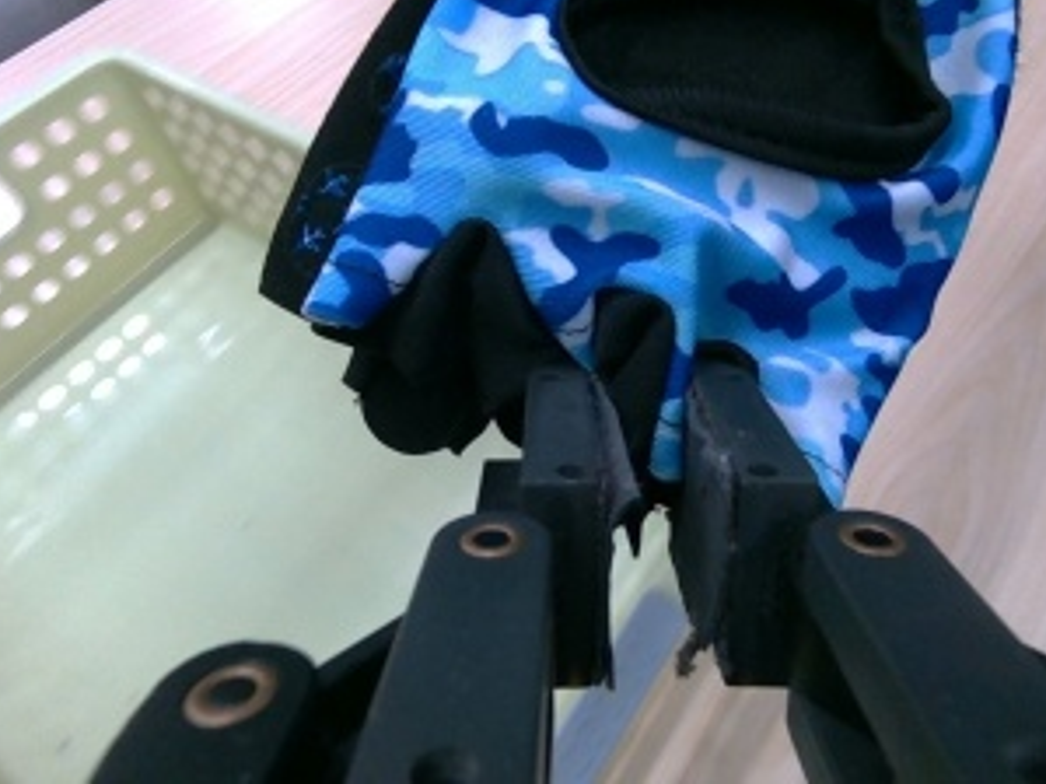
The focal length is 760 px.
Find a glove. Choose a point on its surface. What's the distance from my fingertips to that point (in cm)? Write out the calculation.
Where the fingertips would meet: at (638, 414), depth ≈ 11.4 cm
Glove: at (648, 162), depth ≈ 9.5 cm
Ahead = object depth - fingertip depth = 9.5 - 11.4 = -1.9 cm
Right of the fingertips ≈ 0.0 cm
Down from the fingertips ≈ -3.3 cm
Distance = sqrt(ahead^2 + right^2 + down^2) = sqrt((-1.9)^2 + 0.0^2 + (-3.3)^2) = 3.8 cm
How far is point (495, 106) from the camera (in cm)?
9.4
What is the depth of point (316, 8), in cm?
44.6
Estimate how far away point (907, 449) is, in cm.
26.2
